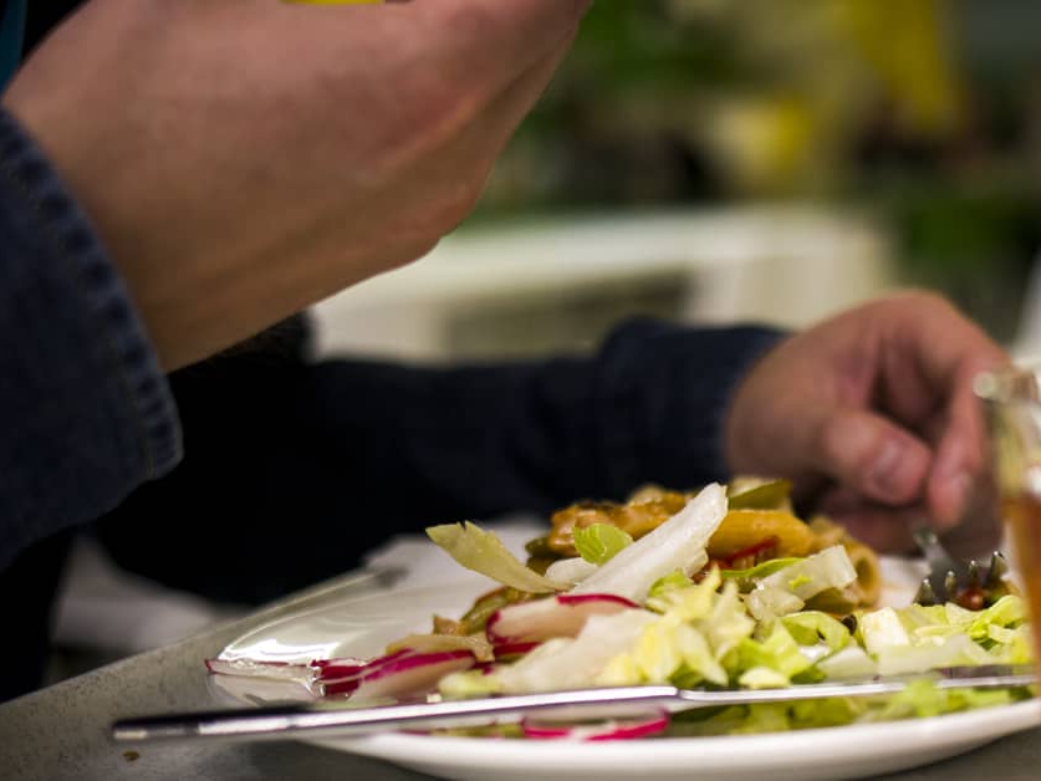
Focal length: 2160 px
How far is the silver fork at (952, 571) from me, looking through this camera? 730 mm
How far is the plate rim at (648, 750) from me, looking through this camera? 526 mm
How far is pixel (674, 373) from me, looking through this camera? 1008 mm
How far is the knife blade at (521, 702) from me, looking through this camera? 537 mm
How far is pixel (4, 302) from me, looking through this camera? 526 mm
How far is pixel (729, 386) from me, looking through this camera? 973 mm
